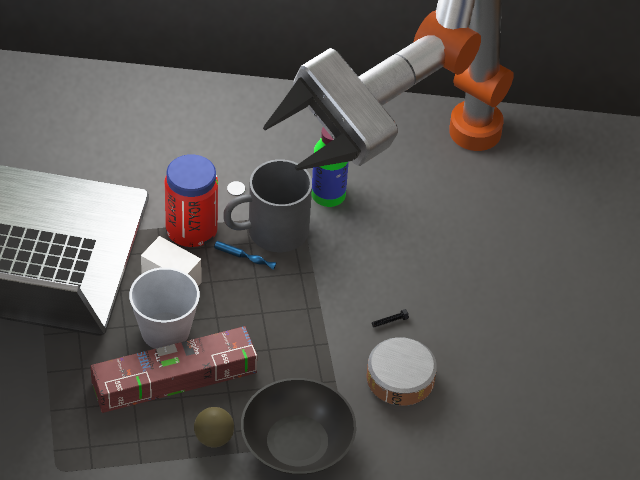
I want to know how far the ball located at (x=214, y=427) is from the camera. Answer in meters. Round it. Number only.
2.3

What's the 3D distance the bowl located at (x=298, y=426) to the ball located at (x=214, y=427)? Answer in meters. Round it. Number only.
0.1

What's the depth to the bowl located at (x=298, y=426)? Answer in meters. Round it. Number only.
2.3

